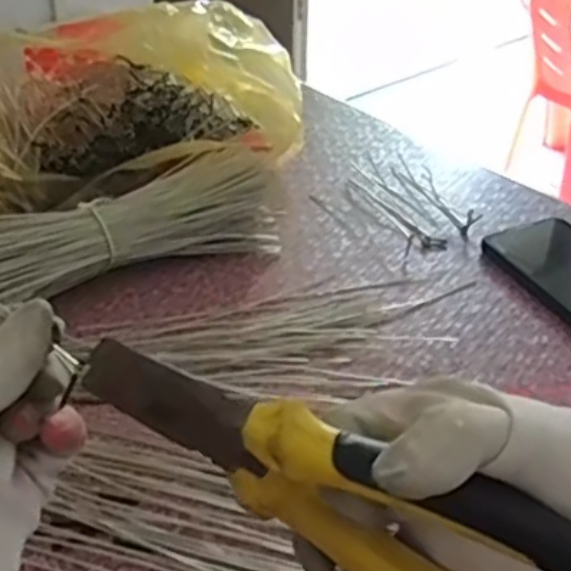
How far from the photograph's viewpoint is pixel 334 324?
0.52 m

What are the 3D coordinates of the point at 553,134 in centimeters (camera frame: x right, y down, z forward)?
(68.9, -39.0, 204.9)

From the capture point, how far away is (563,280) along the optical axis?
21.76 inches

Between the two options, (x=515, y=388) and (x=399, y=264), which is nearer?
(x=515, y=388)

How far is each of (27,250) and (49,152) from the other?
138mm

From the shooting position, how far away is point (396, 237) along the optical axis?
2.003 ft

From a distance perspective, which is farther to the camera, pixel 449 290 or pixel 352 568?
pixel 449 290

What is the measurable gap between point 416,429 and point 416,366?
0.763 feet

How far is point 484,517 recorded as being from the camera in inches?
10.55

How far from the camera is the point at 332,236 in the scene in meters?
0.62

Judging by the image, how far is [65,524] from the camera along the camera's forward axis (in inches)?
15.53

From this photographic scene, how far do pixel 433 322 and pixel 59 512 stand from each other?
0.842 ft

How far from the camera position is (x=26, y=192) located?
1.994 feet

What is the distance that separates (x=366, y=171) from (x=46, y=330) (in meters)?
0.45

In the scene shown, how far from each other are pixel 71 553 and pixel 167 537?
0.04 meters

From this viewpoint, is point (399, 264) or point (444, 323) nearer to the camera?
point (444, 323)

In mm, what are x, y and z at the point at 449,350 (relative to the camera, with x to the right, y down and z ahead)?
(103, 41, 507)

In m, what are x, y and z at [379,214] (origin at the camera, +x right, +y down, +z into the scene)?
(0.075, -0.057, 0.642)

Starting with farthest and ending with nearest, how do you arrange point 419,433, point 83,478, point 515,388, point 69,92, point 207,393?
point 69,92 → point 515,388 → point 83,478 → point 207,393 → point 419,433

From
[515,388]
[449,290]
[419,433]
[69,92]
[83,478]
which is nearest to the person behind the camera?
[419,433]

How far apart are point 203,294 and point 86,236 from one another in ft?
0.28

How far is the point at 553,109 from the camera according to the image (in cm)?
197.4

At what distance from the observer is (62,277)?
514 millimetres
